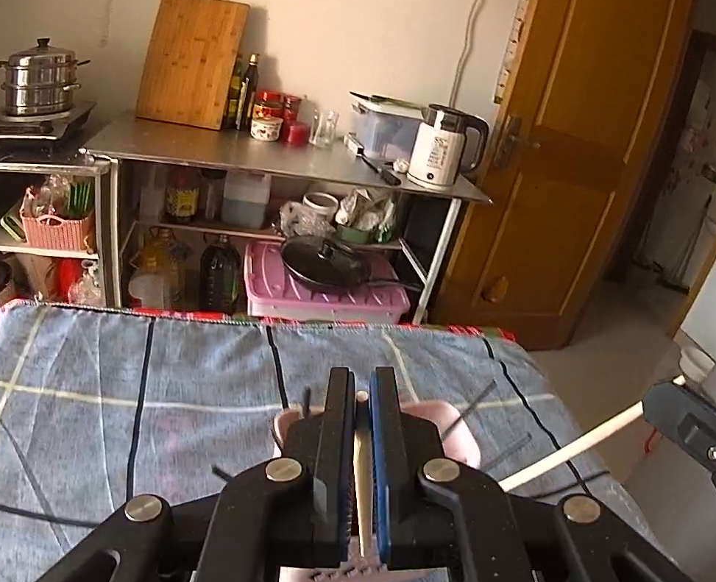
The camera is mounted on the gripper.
Is the surface at (10,235) farther from the camera than the surface at (190,249), or is it the other way around? the surface at (190,249)
Is the surface at (204,148) farther from the camera than the surface at (480,69), or is it the other way around? the surface at (480,69)
Is the surface at (705,425) farther from the camera than the surface at (501,176), or is it the other way around? the surface at (501,176)
I want to know how far the surface at (357,23) is from the camera. 1.39 m
How distant is the surface at (204,148) from the surface at (357,23)? 0.71 m
